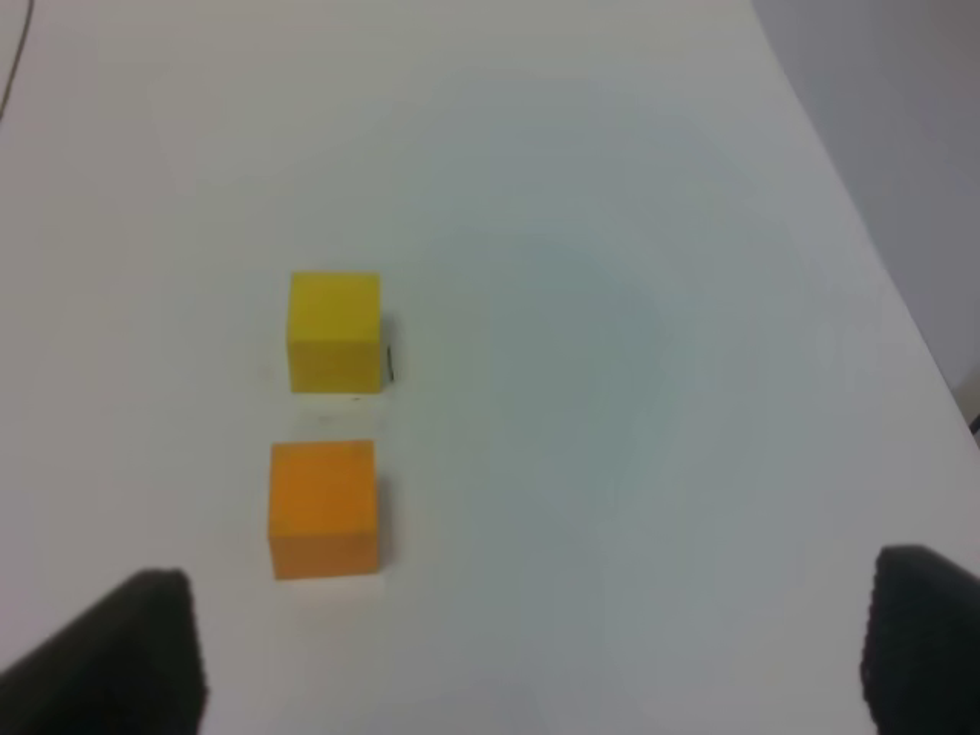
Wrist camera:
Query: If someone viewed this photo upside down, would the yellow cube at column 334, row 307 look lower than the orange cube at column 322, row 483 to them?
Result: Yes.
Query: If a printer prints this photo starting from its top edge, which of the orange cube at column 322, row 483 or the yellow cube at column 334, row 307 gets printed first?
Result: The yellow cube.
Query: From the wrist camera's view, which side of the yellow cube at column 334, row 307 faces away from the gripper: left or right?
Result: Left.
